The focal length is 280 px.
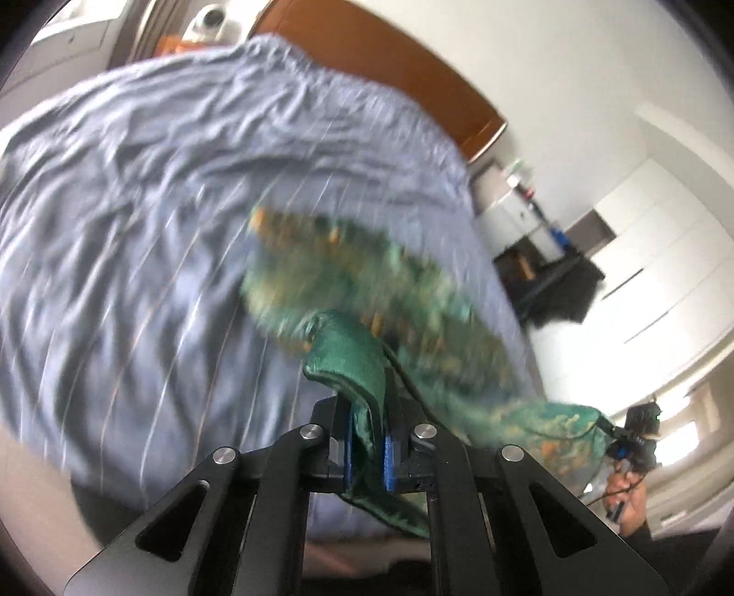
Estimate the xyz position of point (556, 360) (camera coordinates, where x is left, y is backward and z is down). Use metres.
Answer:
(-1.764, -2.189, 0.514)

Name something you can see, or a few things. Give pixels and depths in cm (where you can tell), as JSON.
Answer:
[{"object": "jacket", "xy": [413, 293]}, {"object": "bed", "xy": [137, 220], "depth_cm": 26.3}, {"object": "headboard", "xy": [390, 60], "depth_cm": 126.2}]

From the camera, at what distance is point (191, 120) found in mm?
407

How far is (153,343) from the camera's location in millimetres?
219

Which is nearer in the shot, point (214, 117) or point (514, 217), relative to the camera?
point (214, 117)

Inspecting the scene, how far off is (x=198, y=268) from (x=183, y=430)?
0.185 m

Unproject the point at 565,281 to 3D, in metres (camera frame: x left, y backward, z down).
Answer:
(-1.577, -1.856, -0.185)

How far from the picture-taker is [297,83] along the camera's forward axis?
93.2 centimetres

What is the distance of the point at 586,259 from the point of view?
172.9cm

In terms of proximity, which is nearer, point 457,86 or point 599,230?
point 457,86

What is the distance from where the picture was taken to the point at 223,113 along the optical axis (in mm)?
488

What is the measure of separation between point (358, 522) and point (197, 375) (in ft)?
0.698

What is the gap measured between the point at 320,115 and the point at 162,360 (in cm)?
97.2

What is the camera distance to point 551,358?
7.337ft

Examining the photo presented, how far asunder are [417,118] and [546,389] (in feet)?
7.908

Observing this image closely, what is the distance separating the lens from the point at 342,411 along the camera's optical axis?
90 millimetres

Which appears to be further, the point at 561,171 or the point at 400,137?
the point at 561,171

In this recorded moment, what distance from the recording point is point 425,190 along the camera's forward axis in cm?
104.6
